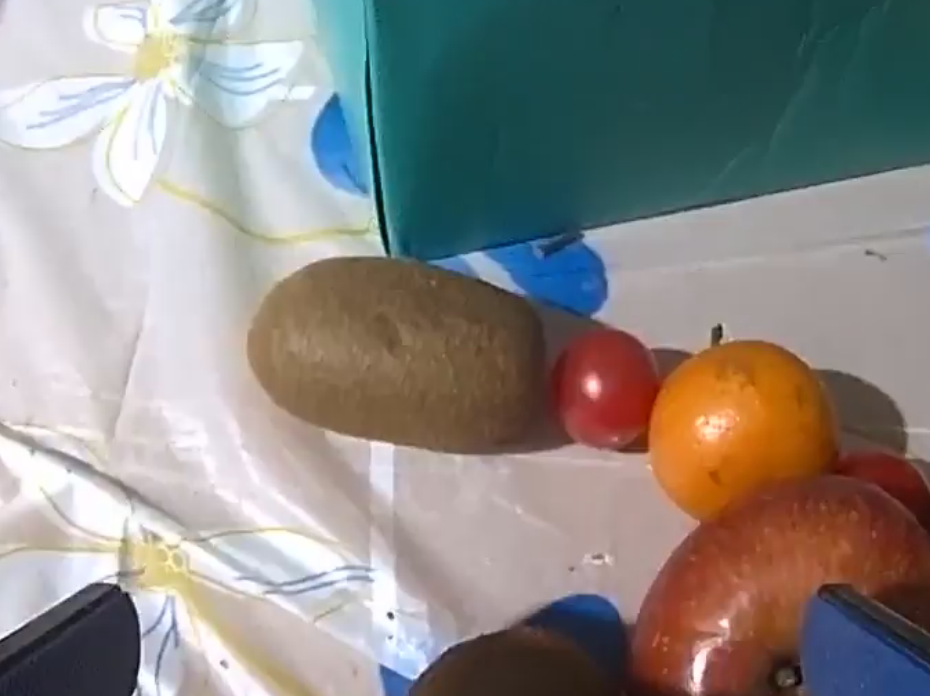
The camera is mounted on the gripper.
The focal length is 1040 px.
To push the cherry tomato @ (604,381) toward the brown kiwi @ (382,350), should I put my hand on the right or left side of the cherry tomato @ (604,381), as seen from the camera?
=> right
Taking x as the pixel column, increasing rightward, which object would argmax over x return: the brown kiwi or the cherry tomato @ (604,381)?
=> the cherry tomato
